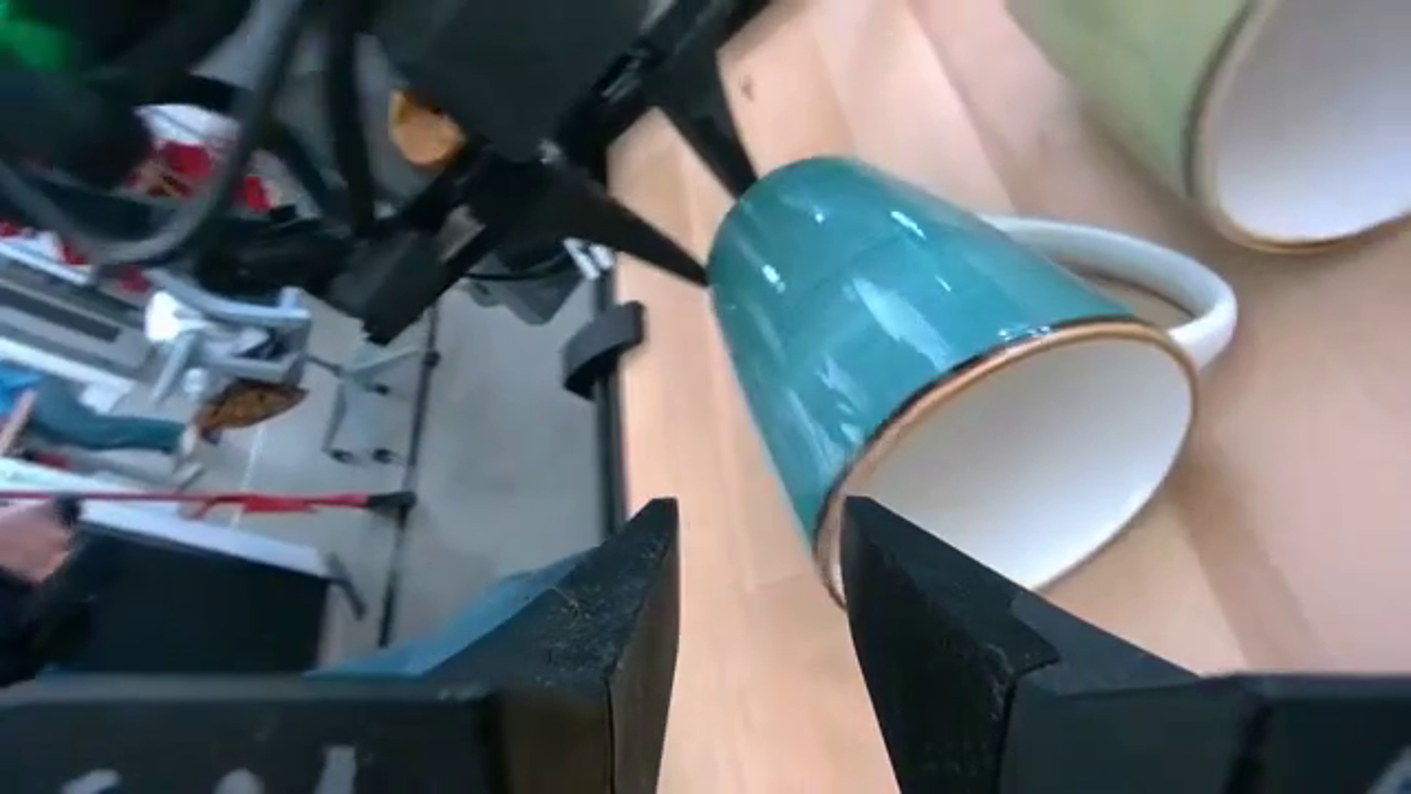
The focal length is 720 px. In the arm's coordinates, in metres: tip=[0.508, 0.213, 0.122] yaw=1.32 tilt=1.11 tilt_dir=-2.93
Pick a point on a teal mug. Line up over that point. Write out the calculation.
Teal mug: pixel (927, 331)
Where the gripper would land: (1057, 658)
Gap right in the image ≈ 0.021 m (as if seen from straight overhead; perspective puts the point's pixel left of the landing spot)
Gap up in the image ≈ 0.039 m
Image right, in the arm's axes = (cos(yaw), sin(yaw)) = (cos(1.32), sin(1.32)) = (0.248, 0.969)
Image up, in the arm's axes = (-sin(yaw), cos(yaw)) = (-0.969, 0.248)
Move = gap right × image right + gap up × image up = 0.021 × (0.248, 0.969) + 0.039 × (-0.969, 0.248) = (-0.033, 0.030) m
Goal = tip + move = (0.508, 0.213) + (-0.033, 0.030) = (0.475, 0.243) m
Length of the move = √((-0.033)² + 0.030²) = 0.045 m
Already lined up (within 0.02 m)? 0.045 ≥ 0.02, so no
